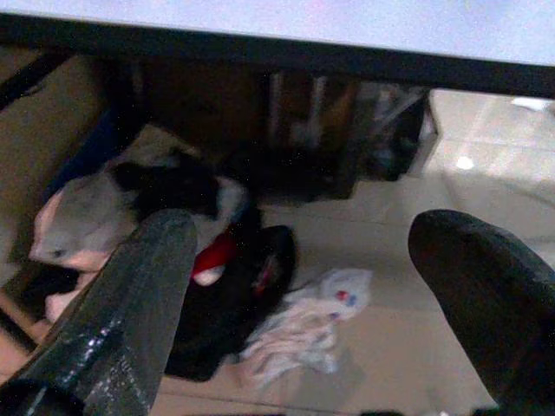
Q: I'd like the distance from the camera to pixel (490, 352). (Unit: inches)
A: It's roughly 3 inches from the lens.
Q: I'd like the distance from the camera to the white rag seen at (303, 324). (Unit: inches)
A: It's roughly 31 inches from the lens.
Q: I'd like the distance from the camera to pixel (419, 116). (Unit: inches)
A: It's roughly 43 inches from the lens.
Q: I'd like the distance from the camera to pixel (212, 280). (Unit: inches)
A: It's roughly 28 inches from the lens.
Q: I'd like the distance from the camera to pixel (302, 383). (Unit: inches)
A: It's roughly 29 inches from the lens.
Q: I'd like the distance from the camera to pixel (294, 327). (Unit: inches)
A: It's roughly 31 inches from the lens.
Q: What's the z-distance of pixel (345, 377) from the camera (inches)?
A: Somewhere near 30 inches.
